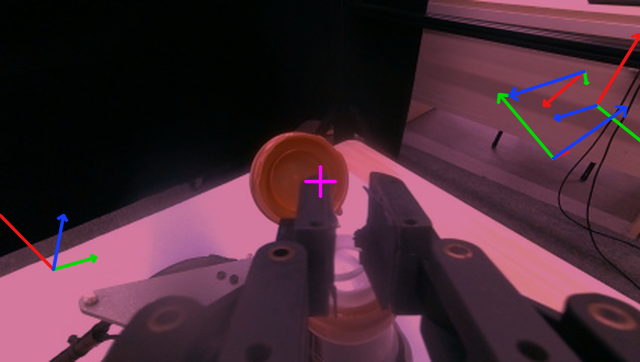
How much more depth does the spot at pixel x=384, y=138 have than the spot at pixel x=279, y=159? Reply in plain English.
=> The spot at pixel x=384, y=138 is farther by 148 cm.
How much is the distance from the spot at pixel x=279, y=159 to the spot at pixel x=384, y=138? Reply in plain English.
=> 153 cm or so.
